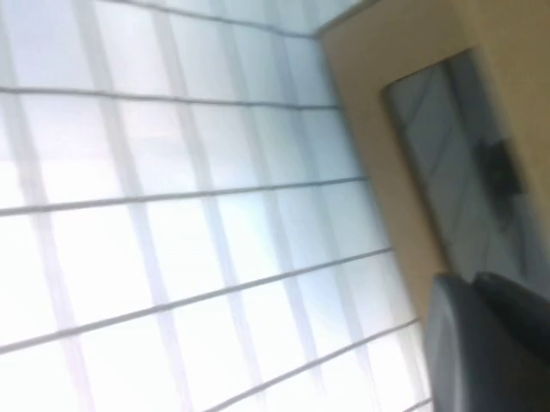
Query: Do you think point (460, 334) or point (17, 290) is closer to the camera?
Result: point (460, 334)
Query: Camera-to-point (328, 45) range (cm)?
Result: 31.8 cm
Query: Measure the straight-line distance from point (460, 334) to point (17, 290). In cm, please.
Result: 15.9 cm
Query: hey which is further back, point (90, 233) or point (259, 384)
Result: point (259, 384)
